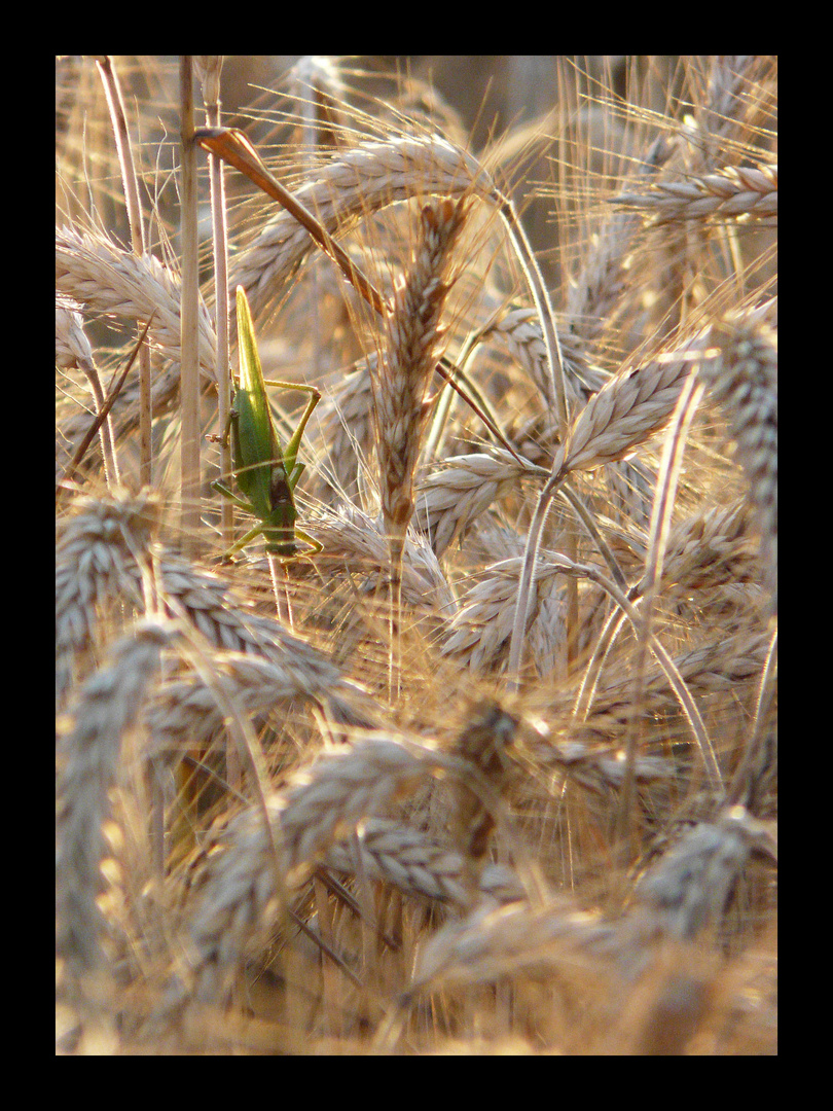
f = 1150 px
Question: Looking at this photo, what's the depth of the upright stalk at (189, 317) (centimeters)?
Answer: 22.9 cm

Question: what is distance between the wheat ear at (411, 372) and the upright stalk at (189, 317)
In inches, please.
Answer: 1.8 in

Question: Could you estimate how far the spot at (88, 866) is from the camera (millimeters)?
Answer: 157 mm

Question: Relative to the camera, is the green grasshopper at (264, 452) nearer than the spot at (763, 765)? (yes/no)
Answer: No

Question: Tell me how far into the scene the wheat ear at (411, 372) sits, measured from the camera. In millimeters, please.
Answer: 226 mm

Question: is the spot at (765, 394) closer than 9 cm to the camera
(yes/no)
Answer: No

